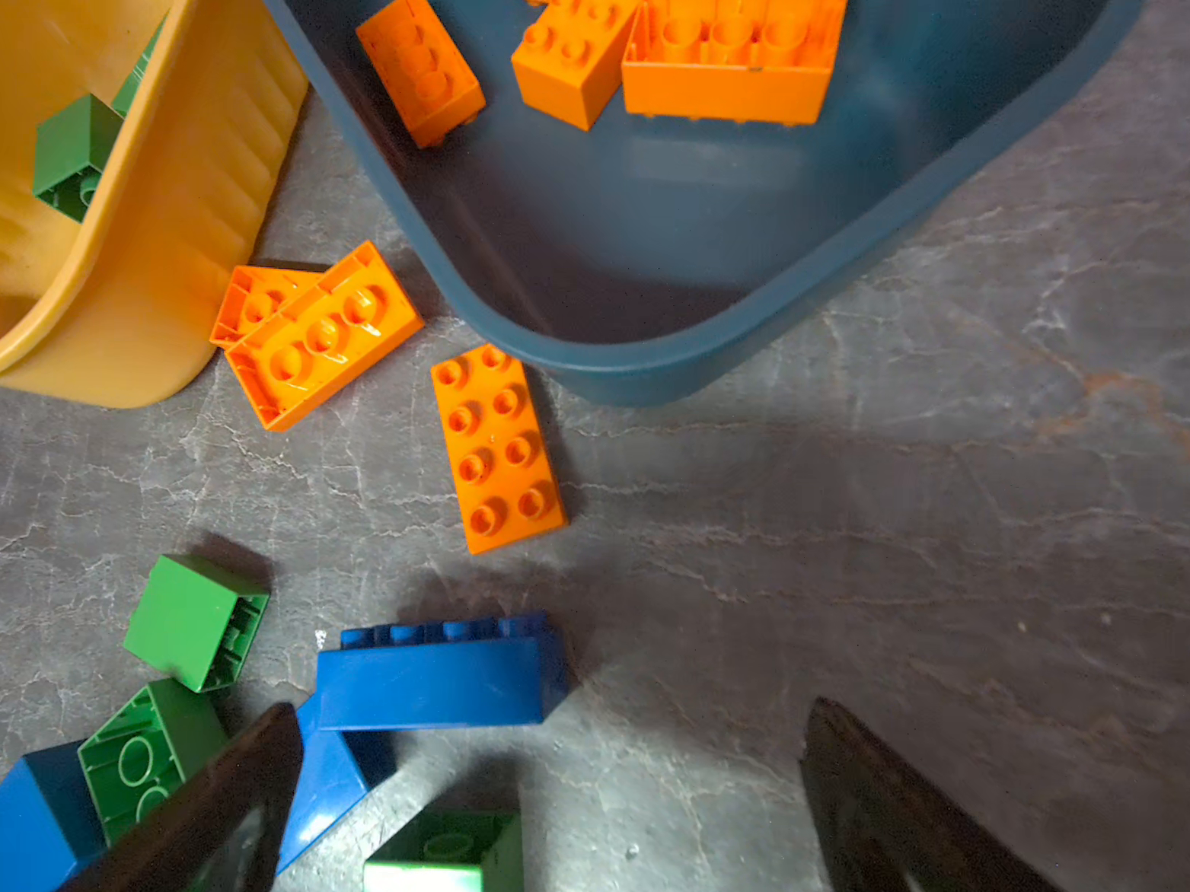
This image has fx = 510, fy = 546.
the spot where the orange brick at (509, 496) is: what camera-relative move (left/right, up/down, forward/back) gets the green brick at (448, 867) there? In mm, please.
right by 12 millimeters / up by 80 millimeters / forward by 39 millimeters

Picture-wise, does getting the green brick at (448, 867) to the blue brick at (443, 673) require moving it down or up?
up

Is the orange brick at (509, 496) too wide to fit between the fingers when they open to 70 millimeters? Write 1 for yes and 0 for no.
0

